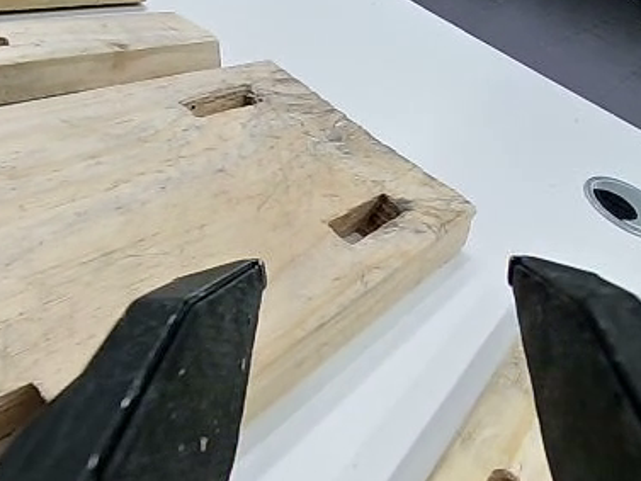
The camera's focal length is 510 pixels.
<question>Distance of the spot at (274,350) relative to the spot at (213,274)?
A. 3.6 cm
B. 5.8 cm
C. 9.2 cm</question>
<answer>B</answer>
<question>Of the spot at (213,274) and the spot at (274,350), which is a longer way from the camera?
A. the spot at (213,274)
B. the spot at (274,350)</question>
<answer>B</answer>
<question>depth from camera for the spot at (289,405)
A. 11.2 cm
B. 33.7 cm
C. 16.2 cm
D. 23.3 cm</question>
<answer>C</answer>
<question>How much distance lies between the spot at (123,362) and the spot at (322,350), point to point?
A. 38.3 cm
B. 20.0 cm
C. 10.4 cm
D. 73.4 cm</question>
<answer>C</answer>
